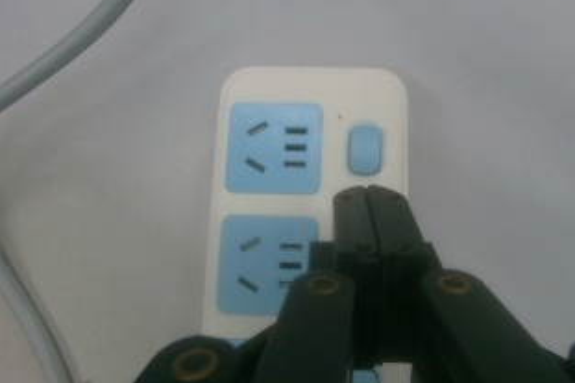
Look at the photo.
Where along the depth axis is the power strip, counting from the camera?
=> approximately 5.8 inches
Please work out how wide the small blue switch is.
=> approximately 0.5 inches
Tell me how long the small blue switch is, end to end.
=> approximately 0.7 inches
